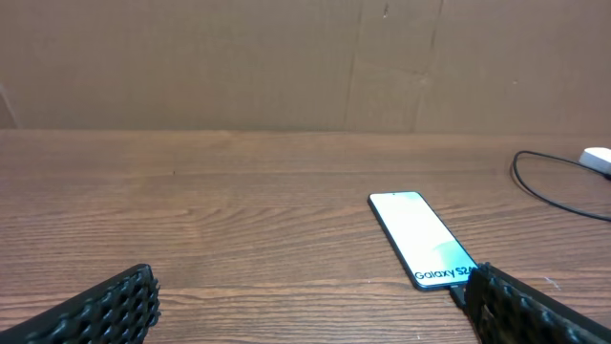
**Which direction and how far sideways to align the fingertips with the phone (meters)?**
Right by 0.136 m.

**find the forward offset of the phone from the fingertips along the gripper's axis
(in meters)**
0.180 m.

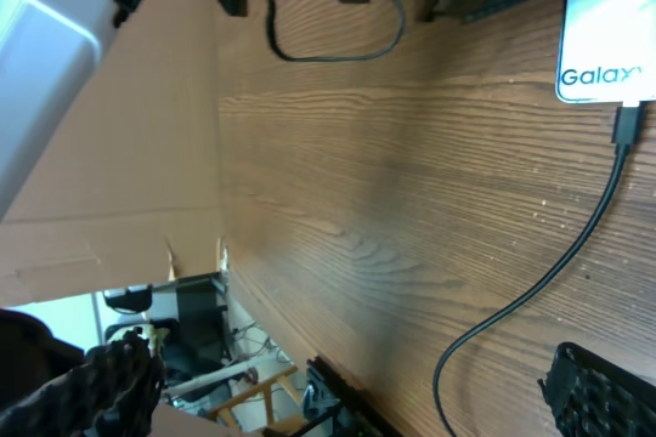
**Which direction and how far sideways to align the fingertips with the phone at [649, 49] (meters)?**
Right by 0.146 m.

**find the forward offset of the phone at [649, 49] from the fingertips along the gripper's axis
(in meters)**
0.146 m.

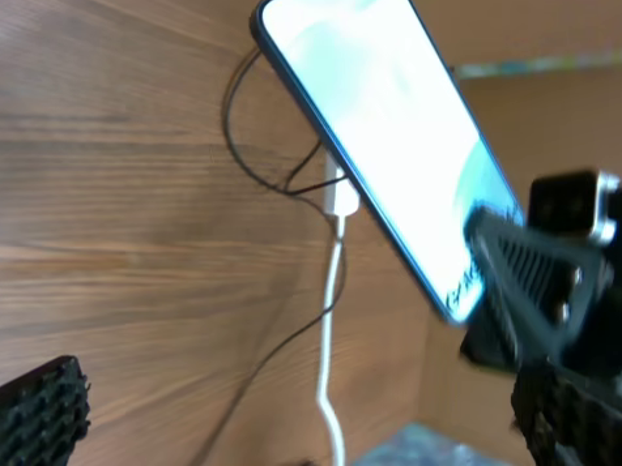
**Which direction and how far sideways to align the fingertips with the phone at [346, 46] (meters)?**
Right by 0.021 m.

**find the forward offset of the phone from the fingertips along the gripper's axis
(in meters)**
0.106 m.

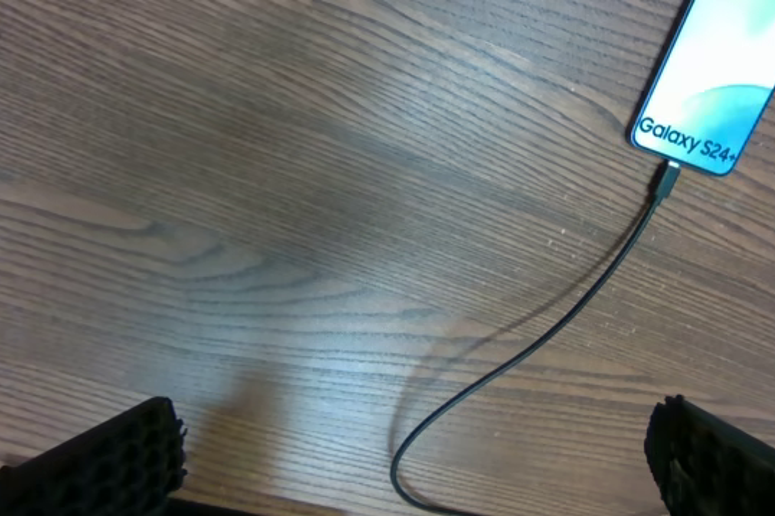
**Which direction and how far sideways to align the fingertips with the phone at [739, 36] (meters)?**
Right by 0.192 m.

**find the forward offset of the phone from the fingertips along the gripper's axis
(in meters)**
0.225 m.

